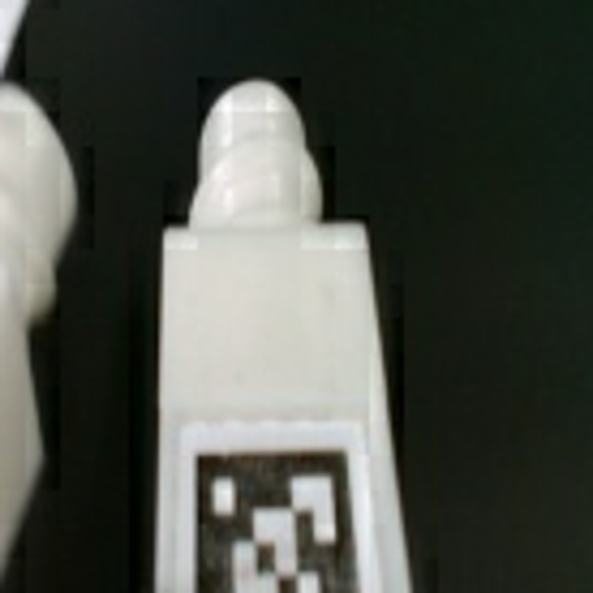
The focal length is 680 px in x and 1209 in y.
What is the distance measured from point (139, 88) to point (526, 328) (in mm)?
97

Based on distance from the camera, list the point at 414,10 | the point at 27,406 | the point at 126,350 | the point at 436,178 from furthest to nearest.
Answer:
1. the point at 414,10
2. the point at 436,178
3. the point at 126,350
4. the point at 27,406

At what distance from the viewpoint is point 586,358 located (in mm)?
156

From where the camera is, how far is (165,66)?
173 mm

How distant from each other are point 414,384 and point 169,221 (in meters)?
0.058

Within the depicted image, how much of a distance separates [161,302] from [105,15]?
0.189 feet

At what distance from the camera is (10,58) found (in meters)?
0.166

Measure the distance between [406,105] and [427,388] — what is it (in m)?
0.051

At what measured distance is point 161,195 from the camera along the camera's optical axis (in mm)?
156

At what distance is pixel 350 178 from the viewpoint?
0.167m

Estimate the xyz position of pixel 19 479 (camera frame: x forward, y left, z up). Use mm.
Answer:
(119, 50, -19)

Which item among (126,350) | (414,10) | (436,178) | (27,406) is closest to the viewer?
(27,406)

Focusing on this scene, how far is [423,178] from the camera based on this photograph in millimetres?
170

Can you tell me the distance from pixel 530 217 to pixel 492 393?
3.5cm

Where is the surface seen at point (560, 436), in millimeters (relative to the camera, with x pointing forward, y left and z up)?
(147, -55, -16)

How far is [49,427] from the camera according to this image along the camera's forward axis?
0.129 m

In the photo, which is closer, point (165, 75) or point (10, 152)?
point (10, 152)

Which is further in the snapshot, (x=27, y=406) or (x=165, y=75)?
(x=165, y=75)

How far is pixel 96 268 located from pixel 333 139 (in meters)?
0.061

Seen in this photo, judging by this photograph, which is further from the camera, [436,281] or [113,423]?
[436,281]

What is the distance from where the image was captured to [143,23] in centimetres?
17.8

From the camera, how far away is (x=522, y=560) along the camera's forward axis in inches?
5.30

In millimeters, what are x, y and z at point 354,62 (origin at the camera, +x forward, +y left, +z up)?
(183, -15, 35)
